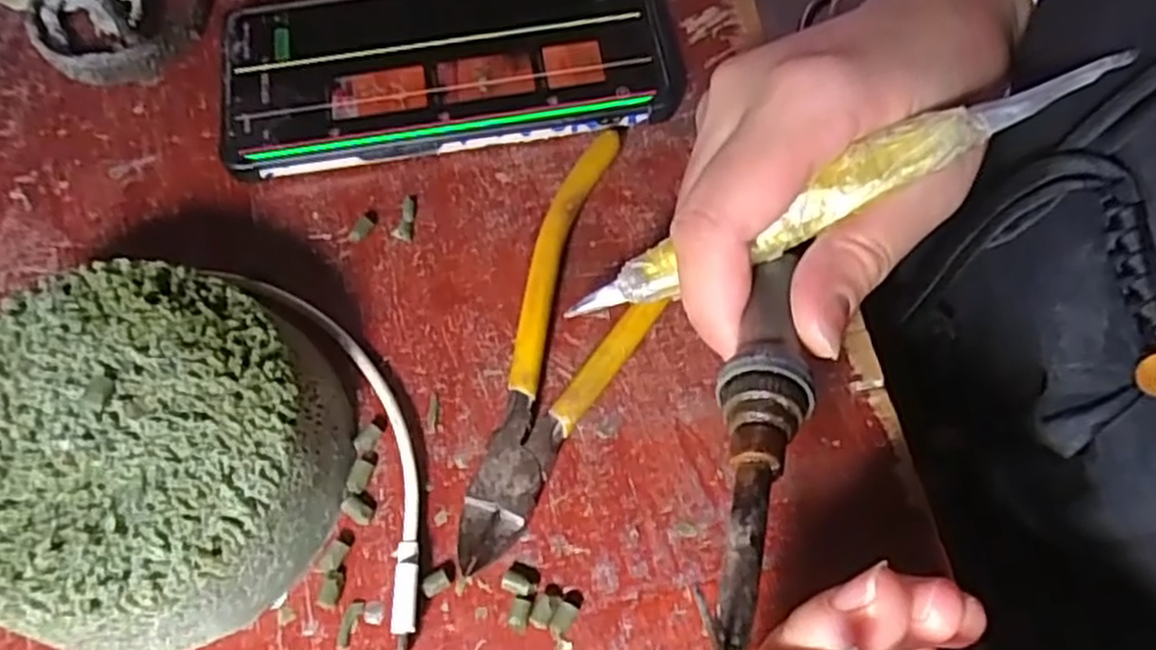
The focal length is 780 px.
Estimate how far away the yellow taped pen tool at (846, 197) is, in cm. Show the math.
Edges: (593, 312), (1095, 60)
True span across the view ≈ 15.0 cm
Span in the image = √((1095 − 593)² + (312 − 60)²) = 562 px
Depth = focal length × true span ÷ span in the image = 780 × 15.0 ÷ 562 = 20.8 cm
